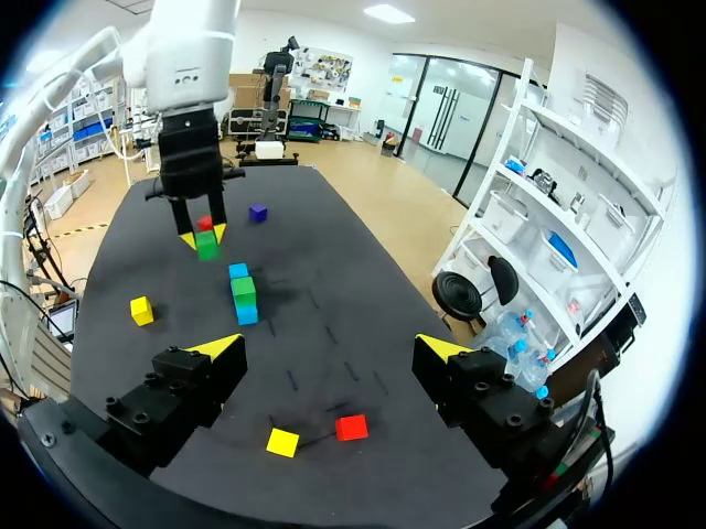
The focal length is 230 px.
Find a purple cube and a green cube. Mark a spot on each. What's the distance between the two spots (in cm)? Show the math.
Purple cube: at (258, 212), depth: about 49.9 cm
Green cube: at (244, 287), depth: about 30.5 cm
Difference in the image plane: about 15.1 cm
Depth difference = 49.9 - 30.5 = 19.4 cm
Total distance = sqrt(difference in the image plane^2 + depth difference^2) = sqrt(15.1^2 + 19.4^2) = 24.6 cm
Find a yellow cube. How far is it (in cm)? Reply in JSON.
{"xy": [282, 441], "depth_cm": 18.9}
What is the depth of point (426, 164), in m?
3.358
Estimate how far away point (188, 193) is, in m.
0.184
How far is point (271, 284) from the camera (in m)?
0.393
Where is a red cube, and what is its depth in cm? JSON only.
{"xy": [351, 427], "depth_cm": 21.9}
